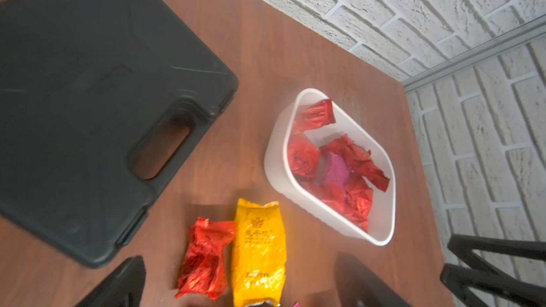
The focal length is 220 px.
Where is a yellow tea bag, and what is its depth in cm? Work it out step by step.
Location: (258, 267)
Edges: (232, 254), (286, 257)
Size in pixels = √((286 - 232)² + (257 - 254)²) = 54 px
Real size ≈ 6.5 cm
Depth = focal length · real size / size in pixels = 220 · 6.5 / 54 = 26.5 cm
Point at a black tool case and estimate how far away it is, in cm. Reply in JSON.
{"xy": [62, 77], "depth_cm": 18.2}
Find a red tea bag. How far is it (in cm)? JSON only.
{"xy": [201, 274], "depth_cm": 23.1}
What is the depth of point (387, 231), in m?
0.349
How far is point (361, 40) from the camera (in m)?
0.571
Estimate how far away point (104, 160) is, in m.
0.181
